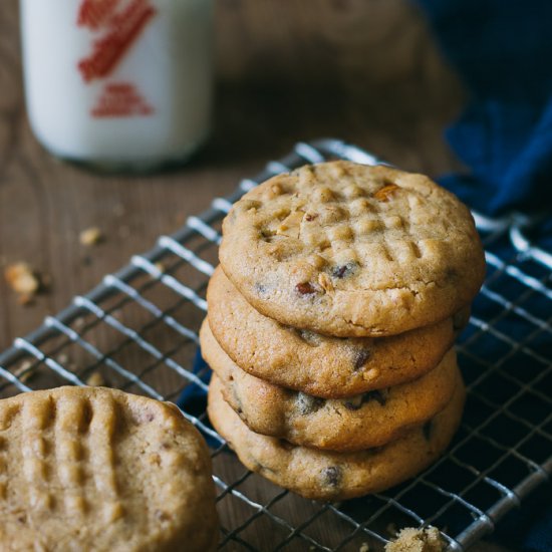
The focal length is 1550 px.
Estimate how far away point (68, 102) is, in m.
0.57
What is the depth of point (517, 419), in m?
0.47
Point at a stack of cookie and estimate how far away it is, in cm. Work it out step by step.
Location: (339, 327)
Endpoints: (312, 496), (366, 168)
Size in the image = sqrt((366 - 312)^2 + (496 - 168)^2) = 332 px
Real size ≈ 9.2 cm
Depth = focal length * real size / size in the image = 1550 * 9.2 / 332 = 43.0 cm
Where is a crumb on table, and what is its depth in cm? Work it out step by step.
Location: (23, 281)
Endpoints: (13, 263), (32, 298)
Size in the image = sqrt((32 - 13)^2 + (298 - 263)^2) = 40 px
Real size ≈ 1.4 cm
Depth = focal length * real size / size in the image = 1550 * 1.4 / 40 = 54.2 cm
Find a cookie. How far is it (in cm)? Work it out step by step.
Location: (353, 249)
Endpoints: (223, 241), (484, 259)
Size in the image = sqrt((484 - 223)^2 + (259 - 241)^2) = 262 px
Real size ≈ 7.2 cm
Depth = focal length * real size / size in the image = 1550 * 7.2 / 262 = 42.6 cm
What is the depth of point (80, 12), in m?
0.54
